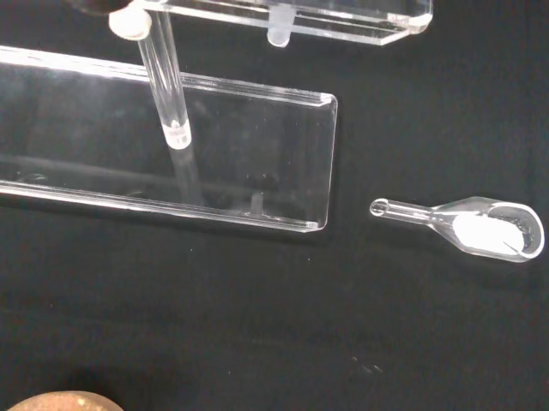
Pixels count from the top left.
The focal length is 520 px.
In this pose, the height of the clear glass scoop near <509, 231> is 1.6 cm.
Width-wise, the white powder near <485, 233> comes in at 2.1 cm.
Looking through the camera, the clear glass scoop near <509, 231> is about 33.0 cm away.
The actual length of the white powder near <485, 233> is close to 4.4 cm.
